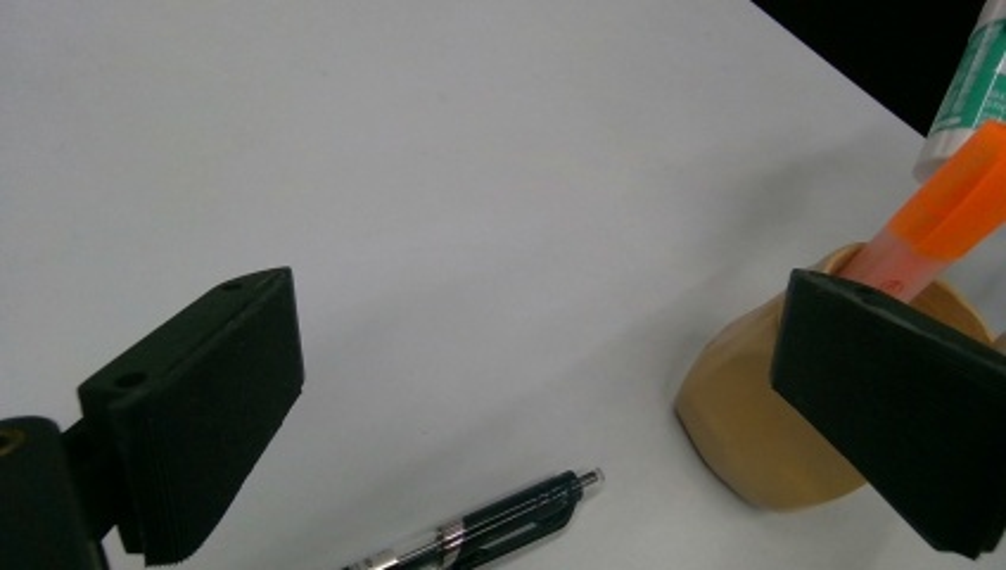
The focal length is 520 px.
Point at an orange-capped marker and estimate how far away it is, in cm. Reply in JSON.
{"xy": [952, 214], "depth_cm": 16.0}
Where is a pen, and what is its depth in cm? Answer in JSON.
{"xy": [482, 535], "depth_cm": 16.0}
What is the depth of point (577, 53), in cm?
36.5
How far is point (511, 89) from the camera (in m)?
0.315
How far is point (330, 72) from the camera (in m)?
0.275
